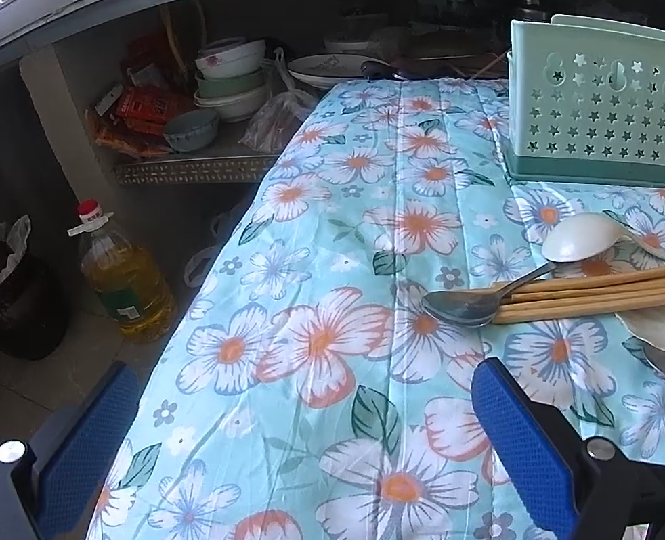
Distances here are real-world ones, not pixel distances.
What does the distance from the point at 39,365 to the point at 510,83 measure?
43.97 inches

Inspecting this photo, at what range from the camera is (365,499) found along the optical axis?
0.161 m

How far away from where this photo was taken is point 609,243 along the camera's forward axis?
0.745ft

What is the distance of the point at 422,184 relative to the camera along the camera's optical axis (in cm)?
33.2

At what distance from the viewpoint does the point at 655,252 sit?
0.780 feet

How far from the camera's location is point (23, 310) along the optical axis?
752 millimetres

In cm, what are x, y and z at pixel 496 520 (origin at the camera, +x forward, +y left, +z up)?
(14.4, -7.1, -10.6)

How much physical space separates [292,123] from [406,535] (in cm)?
65.6

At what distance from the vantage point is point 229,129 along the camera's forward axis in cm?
76.4

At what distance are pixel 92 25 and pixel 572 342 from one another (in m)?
0.753

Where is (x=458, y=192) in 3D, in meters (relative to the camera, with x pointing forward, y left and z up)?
(0.324, -0.103, 0.062)

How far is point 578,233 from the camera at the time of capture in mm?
242

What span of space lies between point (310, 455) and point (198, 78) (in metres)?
0.801

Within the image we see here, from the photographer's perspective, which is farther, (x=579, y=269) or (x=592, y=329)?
(x=579, y=269)

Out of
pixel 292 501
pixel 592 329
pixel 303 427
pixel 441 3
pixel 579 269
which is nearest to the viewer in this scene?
pixel 292 501

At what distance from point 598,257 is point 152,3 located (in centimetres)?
63.5

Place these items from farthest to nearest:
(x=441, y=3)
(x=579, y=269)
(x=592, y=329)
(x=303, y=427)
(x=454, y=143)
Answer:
(x=441, y=3), (x=454, y=143), (x=579, y=269), (x=592, y=329), (x=303, y=427)

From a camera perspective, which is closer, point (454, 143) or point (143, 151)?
point (454, 143)

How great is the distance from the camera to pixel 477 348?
209 mm

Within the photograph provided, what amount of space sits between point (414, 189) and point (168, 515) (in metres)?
0.286

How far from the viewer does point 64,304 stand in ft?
2.932

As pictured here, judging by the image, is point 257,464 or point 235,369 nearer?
point 257,464

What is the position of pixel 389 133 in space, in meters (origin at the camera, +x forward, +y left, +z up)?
(0.402, -0.059, 0.137)
